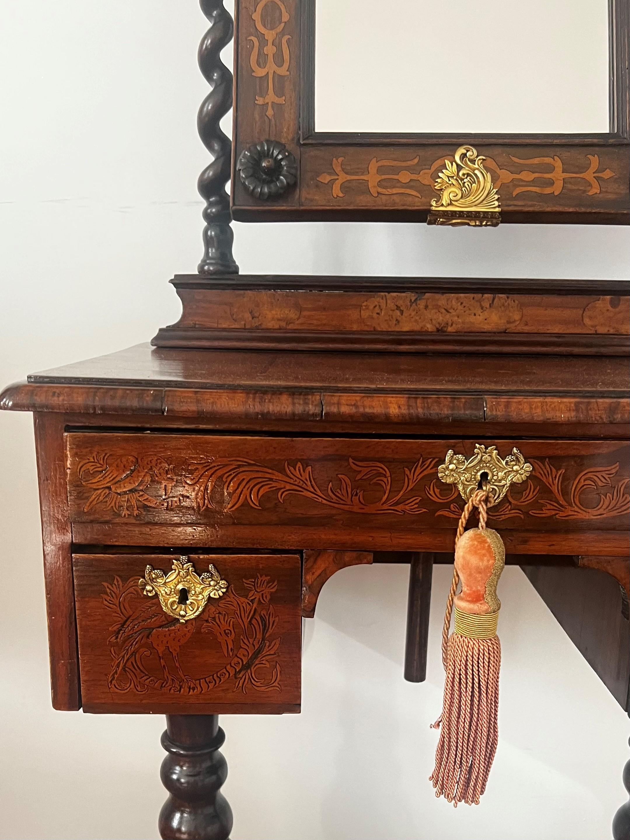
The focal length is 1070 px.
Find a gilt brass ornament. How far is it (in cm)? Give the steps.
Position in the image: (484, 471)
Endpoints: (438, 472), (531, 471)
Size in pixels = sqrt((531 - 438)^2 + (472 - 471)^2) = 93 px
True size: about 7.1 cm
Distance from the camera = focal length * true size / size in pixels = 1070 * 7.1 / 93 = 81.7 cm
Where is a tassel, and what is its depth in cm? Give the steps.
Position in the image: (470, 663)
Endpoints: (455, 805), (483, 490)
Size in pixels = sqrt((483 - 455)^2 + (805 - 490)^2) = 316 px
True size: about 24.4 cm
Distance from the camera = focal length * true size / size in pixels = 1070 * 24.4 / 316 = 82.6 cm
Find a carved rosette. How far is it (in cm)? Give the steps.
Position in the image: (267, 169)
Endpoints: (236, 164), (296, 175)
Size in pixels = sqrt((296 - 236)^2 + (175 - 164)^2) = 61 px
True size: about 6.0 cm
Distance from the camera = focal length * true size / size in pixels = 1070 * 6.0 / 61 = 105.2 cm
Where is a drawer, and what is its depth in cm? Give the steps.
Position in the image: (188, 632)
Endpoints: (77, 629), (299, 637)
Size in pixels = sqrt((299 - 77)^2 + (637 - 629)^2) = 222 px
True size: about 17.7 cm
Distance from the camera = focal length * true size / size in pixels = 1070 * 17.7 / 222 = 85.3 cm
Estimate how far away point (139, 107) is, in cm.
125.0
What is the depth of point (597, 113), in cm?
105.3
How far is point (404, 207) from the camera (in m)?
1.044
